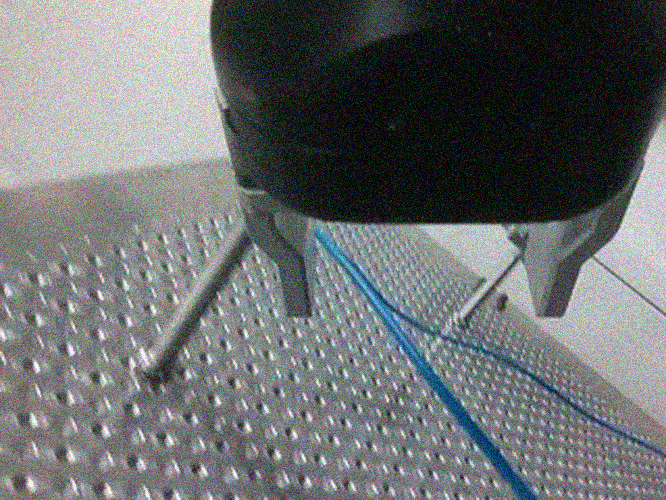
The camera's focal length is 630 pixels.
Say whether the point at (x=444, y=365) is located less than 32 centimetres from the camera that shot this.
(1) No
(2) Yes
1
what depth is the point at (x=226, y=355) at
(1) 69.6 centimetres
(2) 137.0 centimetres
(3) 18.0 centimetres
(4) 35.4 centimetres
4
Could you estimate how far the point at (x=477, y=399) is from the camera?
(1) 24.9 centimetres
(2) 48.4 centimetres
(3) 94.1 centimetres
2
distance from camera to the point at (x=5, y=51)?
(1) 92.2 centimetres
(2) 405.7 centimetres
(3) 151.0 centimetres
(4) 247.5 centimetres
3
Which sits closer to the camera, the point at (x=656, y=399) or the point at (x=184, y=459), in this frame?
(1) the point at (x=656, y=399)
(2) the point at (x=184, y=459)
2
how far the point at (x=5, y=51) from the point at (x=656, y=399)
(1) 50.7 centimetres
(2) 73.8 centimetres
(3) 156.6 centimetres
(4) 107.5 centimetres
3
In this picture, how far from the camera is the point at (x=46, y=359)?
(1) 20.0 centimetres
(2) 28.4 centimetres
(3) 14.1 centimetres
2
